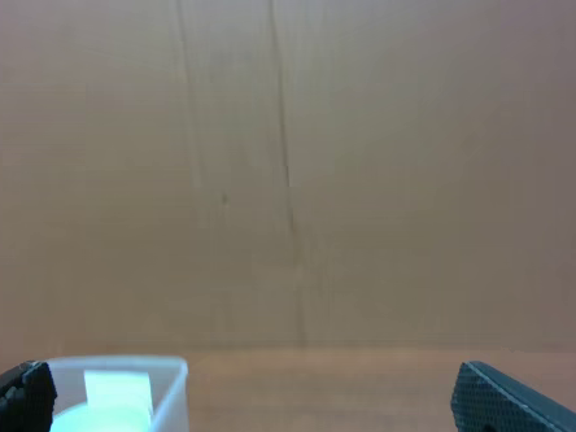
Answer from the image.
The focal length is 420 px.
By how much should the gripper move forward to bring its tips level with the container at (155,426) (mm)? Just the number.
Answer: 183
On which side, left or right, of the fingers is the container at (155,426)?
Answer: left
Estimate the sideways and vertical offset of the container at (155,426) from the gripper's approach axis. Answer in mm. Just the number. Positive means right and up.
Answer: -80, -227
